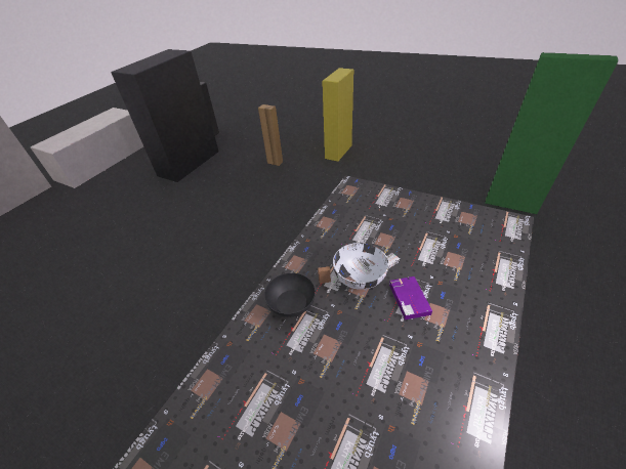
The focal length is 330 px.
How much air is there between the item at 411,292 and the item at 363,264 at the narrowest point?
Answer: 2.2 cm.
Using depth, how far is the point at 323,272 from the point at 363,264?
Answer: 14.1 cm.
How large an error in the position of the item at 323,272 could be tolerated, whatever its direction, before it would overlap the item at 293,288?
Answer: 3.4 cm.
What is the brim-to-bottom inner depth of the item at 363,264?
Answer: 6.5 cm.
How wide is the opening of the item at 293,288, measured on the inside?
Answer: 13.8 cm.
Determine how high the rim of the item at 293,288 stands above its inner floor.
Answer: 4.6 cm.
